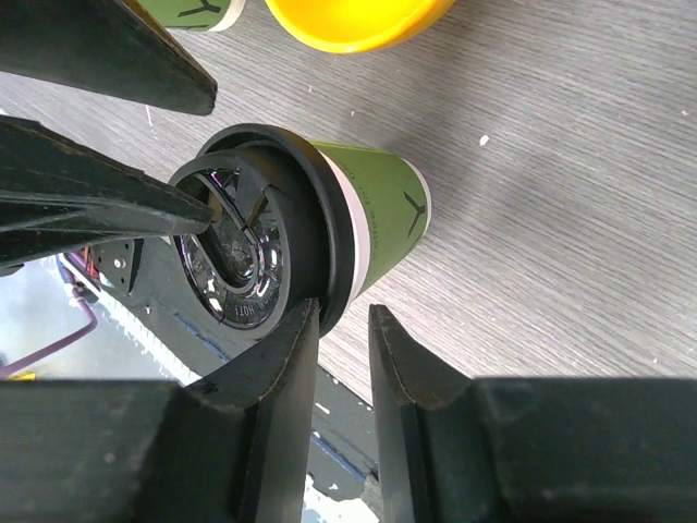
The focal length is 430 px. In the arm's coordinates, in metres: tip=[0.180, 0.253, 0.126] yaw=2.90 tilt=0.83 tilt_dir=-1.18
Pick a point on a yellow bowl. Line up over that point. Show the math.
Yellow bowl: at (332, 26)
Going straight down, the gripper lands at: (342, 312)
Error right in the picture ~ -0.046 m
Error up in the picture ~ 0.112 m
Picture right, in the arm's axes = (cos(yaw), sin(yaw)) = (cos(2.90), sin(2.90)) = (-0.971, 0.239)
Picture up, in the arm's axes = (-sin(yaw), cos(yaw)) = (-0.239, -0.971)
Move = error right * picture right + error up * picture up = -0.046 * (-0.971, 0.239) + 0.112 * (-0.239, -0.971) = (0.018, -0.120) m
Goal = tip + move = (0.180, 0.253) + (0.018, -0.120) = (0.198, 0.133) m
Distance to move = sqrt(0.018**2 + (-0.120)**2) = 0.121 m
Lined up before moving (within 0.02 m)? 0.121 >= 0.02, so no
